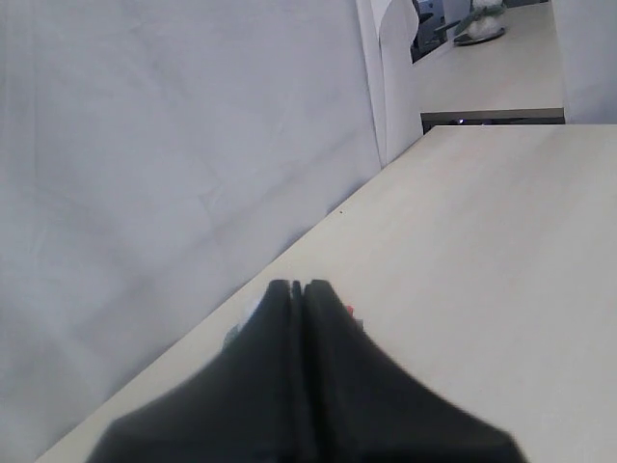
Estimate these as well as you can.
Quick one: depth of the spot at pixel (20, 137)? Around 569 millimetres
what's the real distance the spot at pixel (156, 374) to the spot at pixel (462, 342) Around 426 millimetres
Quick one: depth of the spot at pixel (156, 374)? Around 687 millimetres
